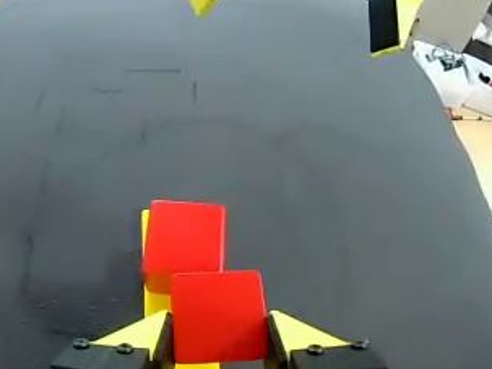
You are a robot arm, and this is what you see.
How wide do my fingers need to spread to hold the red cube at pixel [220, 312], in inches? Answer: 1.2in
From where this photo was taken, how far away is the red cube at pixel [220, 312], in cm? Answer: 10.8cm
